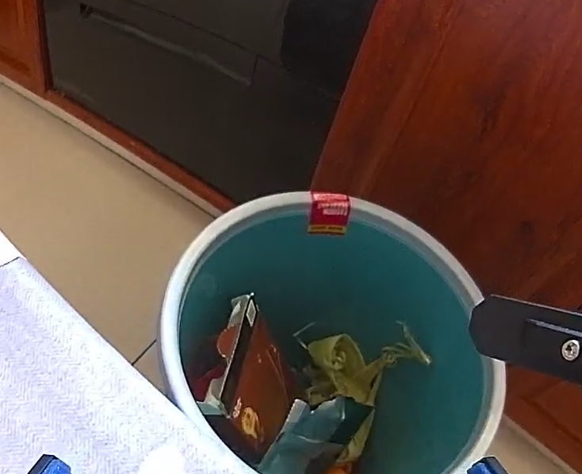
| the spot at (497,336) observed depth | 5.2 inches. |
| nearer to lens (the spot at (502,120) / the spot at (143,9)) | The spot at (502,120). |
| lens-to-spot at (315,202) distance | 14.3 inches. |
